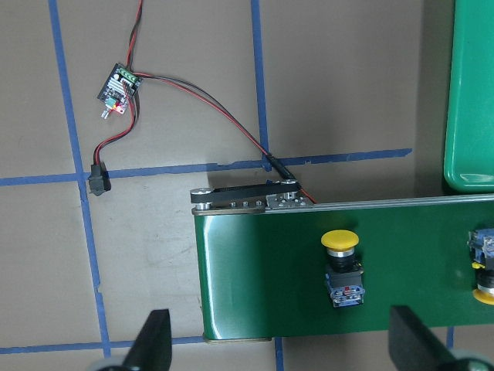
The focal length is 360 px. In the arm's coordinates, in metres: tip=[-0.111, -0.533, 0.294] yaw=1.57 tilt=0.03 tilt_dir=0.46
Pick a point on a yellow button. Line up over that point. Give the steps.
Yellow button: pixel (338, 239)
Going straight down, the gripper lands at: (259, 209)
Gap right in the image: about 0.084 m
Gap up in the image: about -0.033 m
Image right, in the arm's axes = (cos(yaw), sin(yaw)) = (cos(1.57), sin(1.57)) = (0.001, 1.000)
Image up, in the arm's axes = (-sin(yaw), cos(yaw)) = (-1.000, 0.001)
Move = gap right * image right + gap up * image up = 0.084 * (0.001, 1.000) + (-0.033) * (-1.000, 0.001) = (0.033, 0.084) m
New position = tip + move = (-0.111, -0.533) + (0.033, 0.084) = (-0.078, -0.449) m
Distance to move = sqrt(0.033^2 + 0.084^2) = 0.090 m
Lined up before moving (within 0.02 m)? 0.090 >= 0.02, so no
